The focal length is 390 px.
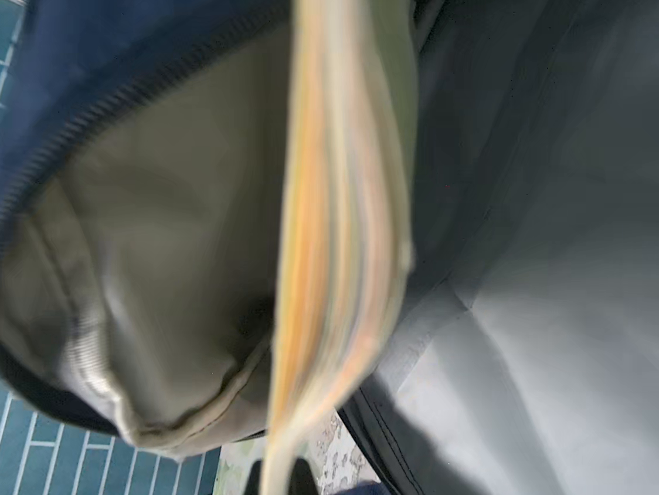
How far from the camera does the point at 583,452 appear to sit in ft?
0.541

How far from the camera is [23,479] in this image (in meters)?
0.564

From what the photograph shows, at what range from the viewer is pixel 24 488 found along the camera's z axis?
22.24 inches

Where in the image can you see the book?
(343,158)

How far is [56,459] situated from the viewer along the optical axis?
0.591 metres

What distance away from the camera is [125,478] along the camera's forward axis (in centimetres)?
64.7

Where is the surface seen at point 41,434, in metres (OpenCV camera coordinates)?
(-0.470, 0.286, 0.581)

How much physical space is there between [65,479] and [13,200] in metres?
0.745

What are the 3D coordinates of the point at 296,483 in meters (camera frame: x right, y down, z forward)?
(-0.007, 0.047, 0.083)

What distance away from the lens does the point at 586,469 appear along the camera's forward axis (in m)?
0.164

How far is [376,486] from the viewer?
34.4cm

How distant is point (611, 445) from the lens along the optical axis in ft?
0.518
